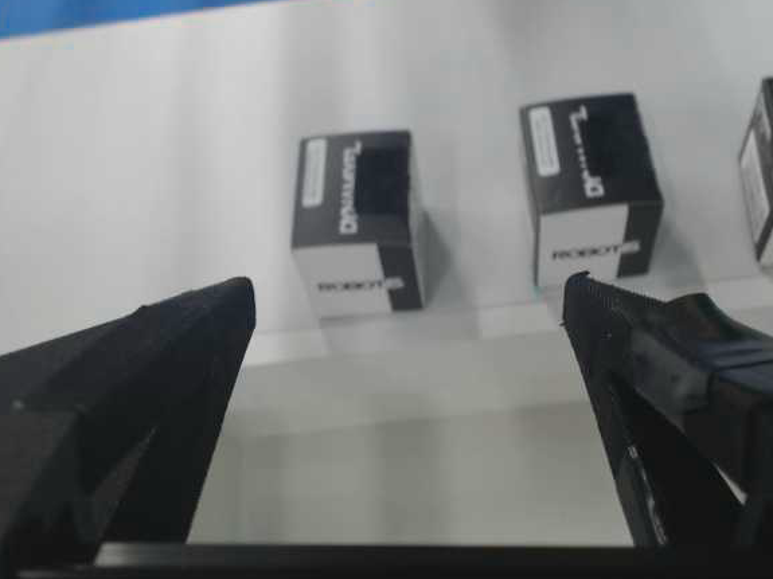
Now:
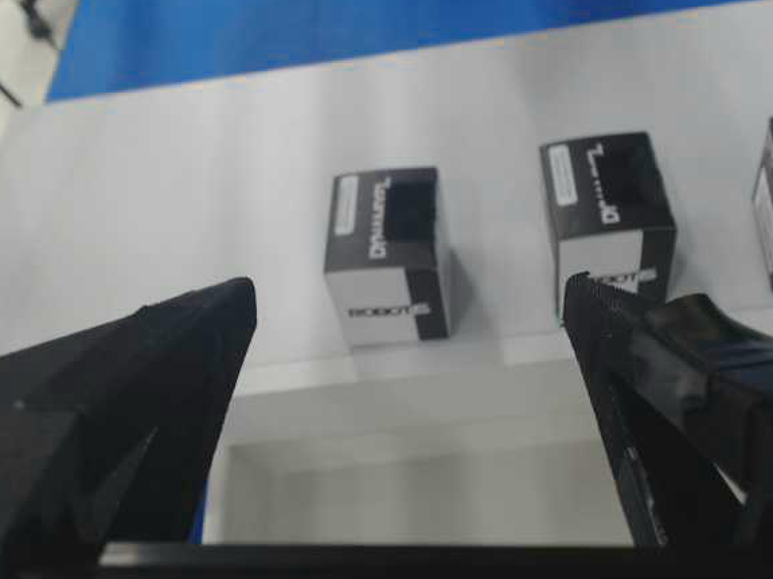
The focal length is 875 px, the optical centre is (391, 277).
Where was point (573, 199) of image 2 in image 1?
[555, 169]
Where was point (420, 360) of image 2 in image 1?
[392, 332]
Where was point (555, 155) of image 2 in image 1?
[536, 119]
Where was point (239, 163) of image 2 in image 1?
[199, 113]
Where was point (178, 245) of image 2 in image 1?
[135, 204]
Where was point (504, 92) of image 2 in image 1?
[481, 36]
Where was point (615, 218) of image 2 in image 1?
[599, 191]
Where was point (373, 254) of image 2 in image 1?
[343, 229]
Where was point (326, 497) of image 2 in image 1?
[296, 464]
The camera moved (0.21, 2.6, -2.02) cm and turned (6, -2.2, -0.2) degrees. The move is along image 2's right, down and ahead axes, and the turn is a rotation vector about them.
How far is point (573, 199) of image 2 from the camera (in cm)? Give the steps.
Match in image 1: (555, 169)
Lens distortion: small
With the camera's turn undone = (555, 169) rotated by (-6, 2.2, 0.2) degrees = (589, 261)
Shift in y = 261 - 199 = 62 px
Pixels from centre = 261 - 277 = -16 px
Depth = (focal length · move down - pixels from centre · move ahead) / shift = (875 · 2.6 - (-16) · (-2.02)) / 62 = (2275 - 32.32) / 62 = 2242.68 / 62 = 36.2 cm
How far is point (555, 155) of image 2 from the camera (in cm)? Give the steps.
Match in image 1: (536, 119)
Lens distortion: small
With the camera's turn undone = (536, 119) rotated by (-6, 2.2, 0.2) degrees = (569, 212)
Shift in y = 212 - 155 = 57 px
Pixels from centre = 212 - 277 = -65 px
Depth = (focal length · move down - pixels from centre · move ahead) / shift = (875 · 2.6 - (-65) · (-2.02)) / 57 = (2275 - 131.3) / 57 = 2143.7 / 57 = 37.6 cm
